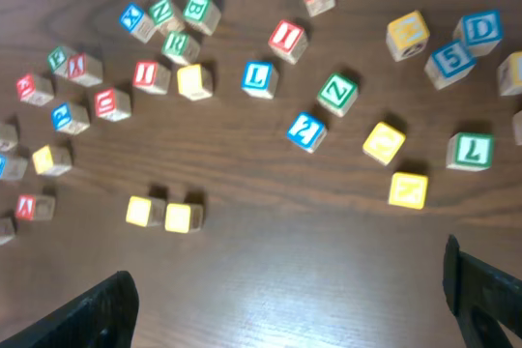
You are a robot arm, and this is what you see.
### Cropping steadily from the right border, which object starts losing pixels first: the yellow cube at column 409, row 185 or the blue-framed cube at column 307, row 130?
the yellow cube

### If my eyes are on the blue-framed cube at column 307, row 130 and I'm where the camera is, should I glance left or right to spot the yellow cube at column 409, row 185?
right

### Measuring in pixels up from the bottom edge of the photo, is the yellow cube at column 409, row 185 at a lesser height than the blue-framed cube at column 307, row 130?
yes

